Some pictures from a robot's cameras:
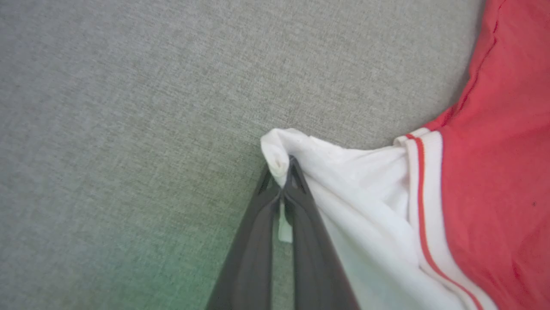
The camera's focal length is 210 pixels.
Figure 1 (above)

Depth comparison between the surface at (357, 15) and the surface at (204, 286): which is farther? The surface at (357, 15)
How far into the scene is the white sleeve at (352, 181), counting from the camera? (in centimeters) Approximately 10.1 centimeters
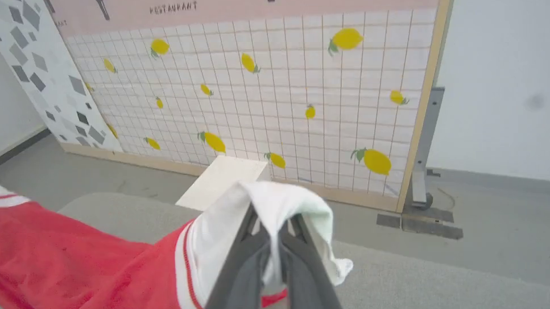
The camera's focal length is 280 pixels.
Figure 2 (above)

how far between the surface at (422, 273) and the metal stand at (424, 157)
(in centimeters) Approximately 67.9 centimeters
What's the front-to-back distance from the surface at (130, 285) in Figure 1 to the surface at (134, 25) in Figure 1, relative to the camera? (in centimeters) Approximately 2.0 centimeters
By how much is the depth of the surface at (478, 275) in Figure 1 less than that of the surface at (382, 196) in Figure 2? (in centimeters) 84.0 centimeters
